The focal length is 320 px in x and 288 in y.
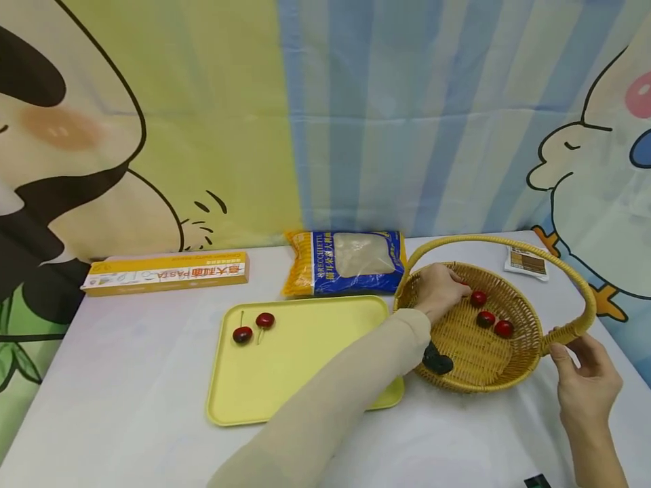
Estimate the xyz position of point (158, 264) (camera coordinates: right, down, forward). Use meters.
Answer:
(-0.318, 0.044, 0.656)

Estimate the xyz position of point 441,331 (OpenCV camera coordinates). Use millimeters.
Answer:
(215, 180, 569)

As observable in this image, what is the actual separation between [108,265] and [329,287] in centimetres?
42.5

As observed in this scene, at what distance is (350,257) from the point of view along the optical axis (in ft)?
2.13

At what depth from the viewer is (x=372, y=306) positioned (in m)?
0.61

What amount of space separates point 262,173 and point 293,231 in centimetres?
17.1

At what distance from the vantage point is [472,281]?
0.59 m

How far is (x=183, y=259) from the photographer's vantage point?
2.170 ft

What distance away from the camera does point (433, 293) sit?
1.522 ft

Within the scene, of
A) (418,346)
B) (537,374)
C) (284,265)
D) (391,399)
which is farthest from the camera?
(284,265)

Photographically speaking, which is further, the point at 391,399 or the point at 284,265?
the point at 284,265

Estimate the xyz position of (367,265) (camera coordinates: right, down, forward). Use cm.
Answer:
(8.6, 4.9, 63.6)

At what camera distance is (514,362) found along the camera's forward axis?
0.52 meters

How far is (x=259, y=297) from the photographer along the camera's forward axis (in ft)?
2.05

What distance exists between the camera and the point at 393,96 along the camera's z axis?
1.570 ft

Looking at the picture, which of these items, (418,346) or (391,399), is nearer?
(418,346)

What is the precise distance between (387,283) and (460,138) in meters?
0.33

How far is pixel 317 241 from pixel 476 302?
1.139ft

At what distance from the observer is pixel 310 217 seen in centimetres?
68.1

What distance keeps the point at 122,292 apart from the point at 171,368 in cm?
19.8

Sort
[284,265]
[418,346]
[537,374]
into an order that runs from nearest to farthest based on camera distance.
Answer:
[418,346]
[537,374]
[284,265]

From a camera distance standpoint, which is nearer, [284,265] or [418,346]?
[418,346]

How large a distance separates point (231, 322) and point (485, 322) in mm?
467
